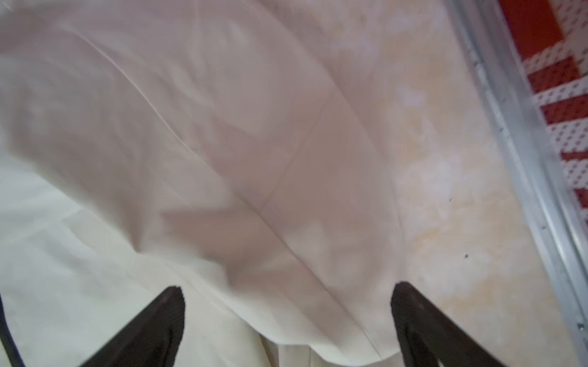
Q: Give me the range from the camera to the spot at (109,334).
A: The spot at (109,334) sits about 8.4 inches away.
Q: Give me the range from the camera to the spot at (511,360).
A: The spot at (511,360) sits about 7.8 inches away.
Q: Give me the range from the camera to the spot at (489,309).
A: The spot at (489,309) sits about 7.8 inches away.
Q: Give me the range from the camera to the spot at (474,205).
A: The spot at (474,205) sits about 7.8 inches away.
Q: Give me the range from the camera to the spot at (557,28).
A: The spot at (557,28) sits about 7.5 inches away.
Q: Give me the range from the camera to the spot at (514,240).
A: The spot at (514,240) sits about 7.8 inches away.
